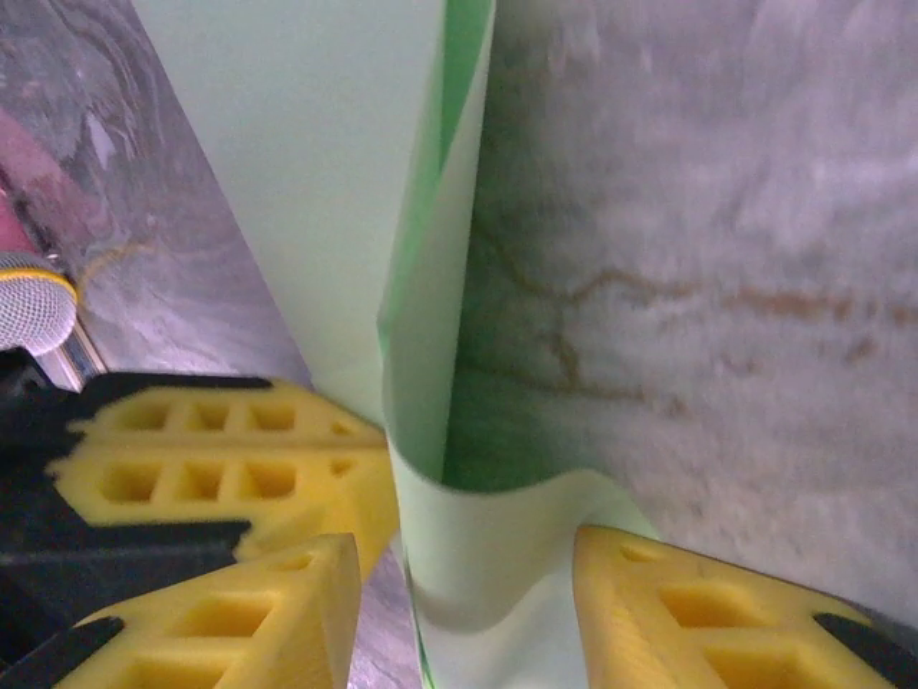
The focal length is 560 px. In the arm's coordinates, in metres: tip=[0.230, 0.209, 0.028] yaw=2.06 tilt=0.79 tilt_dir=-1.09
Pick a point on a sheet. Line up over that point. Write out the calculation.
Sheet: at (316, 172)
Where the gripper would land: (467, 557)
Offset right in the picture ≈ -0.053 m
Offset up in the picture ≈ 0.056 m
Picture right, in the arm's axes = (cos(yaw), sin(yaw)) = (cos(2.06), sin(2.06)) = (-0.470, 0.883)
Picture up, in the arm's axes = (-sin(yaw), cos(yaw)) = (-0.883, -0.470)
Move = offset right × picture right + offset up × picture up = -0.053 × (-0.470, 0.883) + 0.056 × (-0.883, -0.470) = (-0.025, -0.073) m
Target = tip + move = (0.230, 0.209) + (-0.025, -0.073) = (0.205, 0.136) m
Distance to move = √((-0.025)² + (-0.073)²) = 0.077 m
Lined up before moving (within 0.02 m)? 0.077 ≥ 0.02, so no
